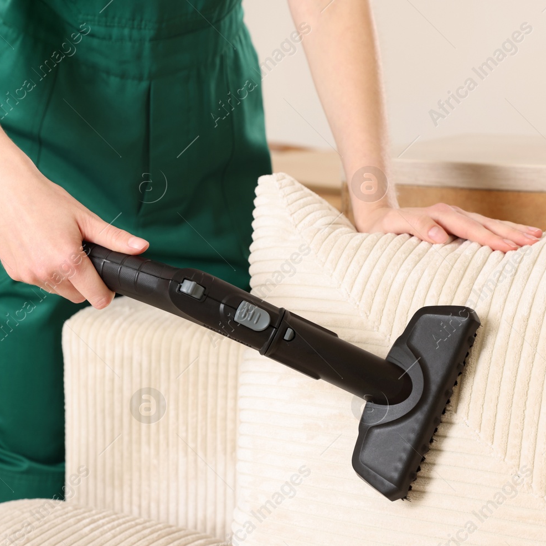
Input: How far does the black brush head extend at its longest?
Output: 6.8 in
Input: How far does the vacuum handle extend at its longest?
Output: 12.1 in
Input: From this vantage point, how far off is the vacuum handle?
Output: 36.9 in
